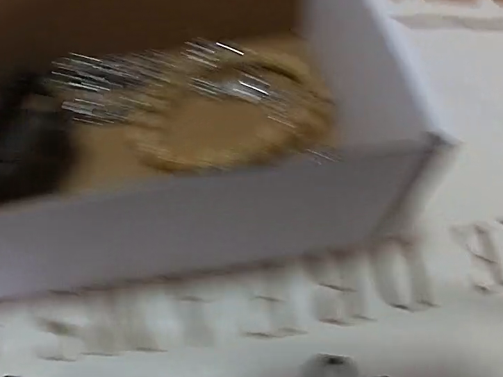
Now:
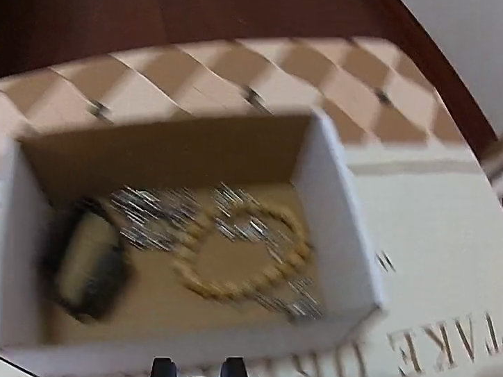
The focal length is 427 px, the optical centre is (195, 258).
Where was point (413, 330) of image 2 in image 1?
[486, 223]
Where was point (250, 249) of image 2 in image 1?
[241, 110]
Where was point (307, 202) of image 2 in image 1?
[319, 47]
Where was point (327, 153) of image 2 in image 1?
out of view
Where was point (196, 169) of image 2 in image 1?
[163, 17]
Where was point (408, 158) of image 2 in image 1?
[454, 13]
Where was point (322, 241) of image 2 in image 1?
[343, 88]
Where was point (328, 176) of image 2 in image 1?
out of view
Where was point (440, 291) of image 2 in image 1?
out of view
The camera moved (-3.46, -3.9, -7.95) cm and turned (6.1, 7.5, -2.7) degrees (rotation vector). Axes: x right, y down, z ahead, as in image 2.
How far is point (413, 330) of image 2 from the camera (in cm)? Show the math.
In image 1: (486, 223)
Lens distortion: too large to triangulate
Estimated depth ≈ 24.4 cm
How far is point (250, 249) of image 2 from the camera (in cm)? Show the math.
In image 1: (241, 110)
Lens distortion: too large to triangulate
Estimated depth ≈ 26.5 cm
